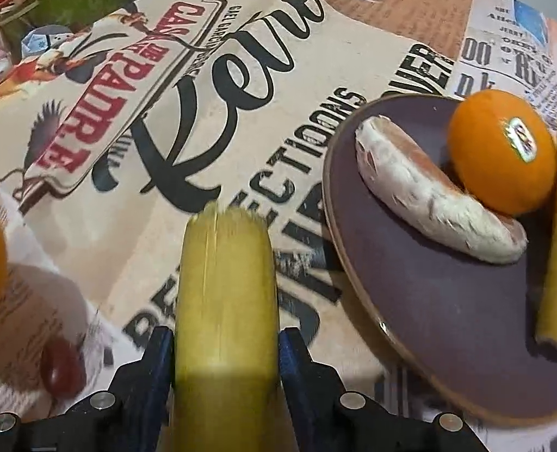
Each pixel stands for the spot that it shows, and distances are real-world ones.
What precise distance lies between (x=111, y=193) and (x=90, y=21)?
4.344ft

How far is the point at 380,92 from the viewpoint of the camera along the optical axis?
0.735ft

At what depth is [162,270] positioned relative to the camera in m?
0.149

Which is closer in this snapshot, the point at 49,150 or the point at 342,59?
the point at 49,150

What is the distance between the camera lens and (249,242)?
0.123 m

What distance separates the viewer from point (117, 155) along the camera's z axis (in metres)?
0.186

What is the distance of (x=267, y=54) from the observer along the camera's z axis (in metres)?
0.241

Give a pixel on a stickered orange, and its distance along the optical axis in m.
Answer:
(501, 152), 0.128 m

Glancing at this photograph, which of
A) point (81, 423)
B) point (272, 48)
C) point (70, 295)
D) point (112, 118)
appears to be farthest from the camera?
point (272, 48)

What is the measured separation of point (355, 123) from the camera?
170mm

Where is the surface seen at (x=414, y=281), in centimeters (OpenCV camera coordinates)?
(5.9, 2.2, 13.4)

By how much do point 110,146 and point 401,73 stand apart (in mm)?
222

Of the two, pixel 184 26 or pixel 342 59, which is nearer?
pixel 342 59

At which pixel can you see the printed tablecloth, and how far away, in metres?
(231, 114), 0.206 metres

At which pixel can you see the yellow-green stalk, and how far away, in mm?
(223, 326), 102 mm

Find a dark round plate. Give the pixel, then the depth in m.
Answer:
(438,320), 0.123 m

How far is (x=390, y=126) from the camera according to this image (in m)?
0.164

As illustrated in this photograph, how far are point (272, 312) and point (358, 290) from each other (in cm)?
3.2

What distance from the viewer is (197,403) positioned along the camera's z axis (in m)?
0.090

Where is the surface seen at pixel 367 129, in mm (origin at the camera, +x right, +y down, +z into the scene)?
(44, -46, 154)

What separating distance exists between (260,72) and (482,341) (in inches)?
8.69
